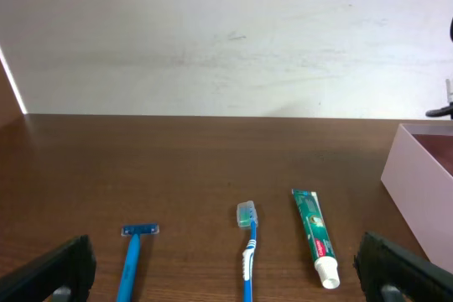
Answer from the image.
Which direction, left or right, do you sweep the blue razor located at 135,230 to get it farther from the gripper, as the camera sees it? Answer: Left
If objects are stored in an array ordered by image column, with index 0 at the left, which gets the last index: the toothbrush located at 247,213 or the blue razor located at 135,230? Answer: The toothbrush
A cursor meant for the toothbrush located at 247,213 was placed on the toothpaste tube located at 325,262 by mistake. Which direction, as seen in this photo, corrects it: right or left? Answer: Left
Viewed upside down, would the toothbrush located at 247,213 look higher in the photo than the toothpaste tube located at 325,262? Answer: No
